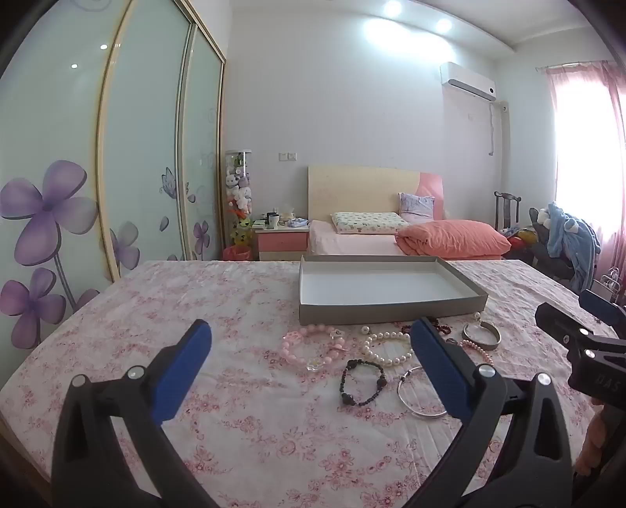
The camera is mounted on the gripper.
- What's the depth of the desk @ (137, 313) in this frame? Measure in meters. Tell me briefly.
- It's about 0.33 metres away.
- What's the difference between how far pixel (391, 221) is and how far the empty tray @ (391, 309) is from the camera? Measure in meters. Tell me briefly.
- The gap is 1.74 metres.
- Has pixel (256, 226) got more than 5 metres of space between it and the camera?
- No.
